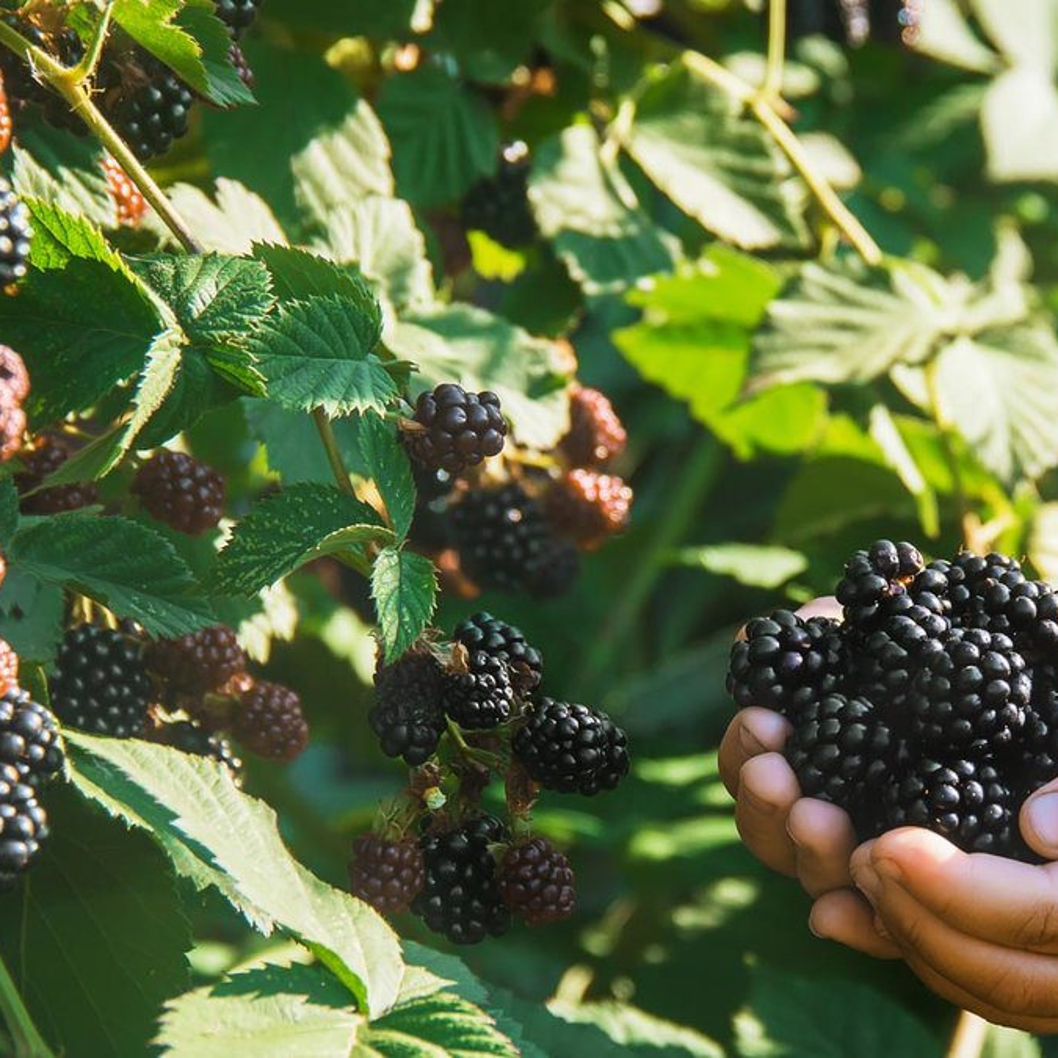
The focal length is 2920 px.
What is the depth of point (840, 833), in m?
0.54
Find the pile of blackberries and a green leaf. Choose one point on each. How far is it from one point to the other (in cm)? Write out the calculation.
Pile of blackberries: at (956, 692), depth ≈ 53.3 cm
Green leaf: at (237, 855), depth ≈ 53.6 cm
Gap across the image ≈ 13.6 cm
Depth gap = 53.6 - 53.3 = 0.3 cm
Total distance = √(gap across the image² + depth gap²) = √(13.6² + 0.3²) = 13.6 cm
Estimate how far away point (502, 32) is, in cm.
71.4
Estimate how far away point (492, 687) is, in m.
0.55
